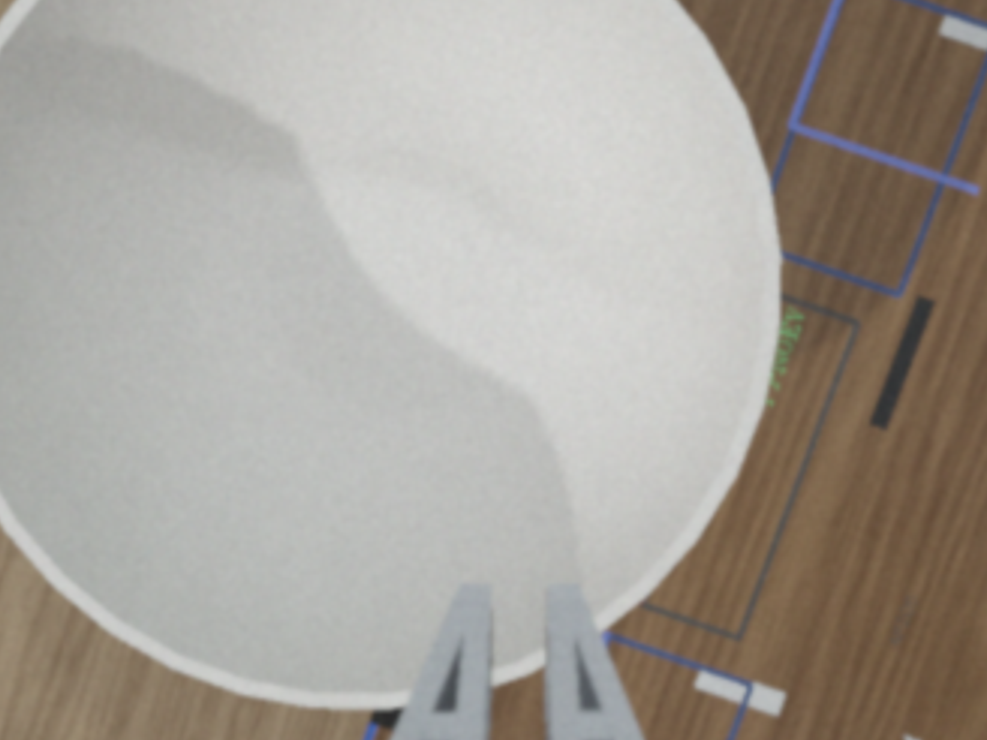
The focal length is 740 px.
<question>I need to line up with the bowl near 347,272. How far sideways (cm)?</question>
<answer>4.5 cm left</answer>
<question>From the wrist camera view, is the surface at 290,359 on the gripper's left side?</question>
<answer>yep</answer>
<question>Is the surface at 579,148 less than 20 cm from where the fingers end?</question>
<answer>yep</answer>
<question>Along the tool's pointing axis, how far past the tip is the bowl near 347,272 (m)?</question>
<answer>0.110 m</answer>
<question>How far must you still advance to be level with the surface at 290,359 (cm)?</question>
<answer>10.2 cm</answer>
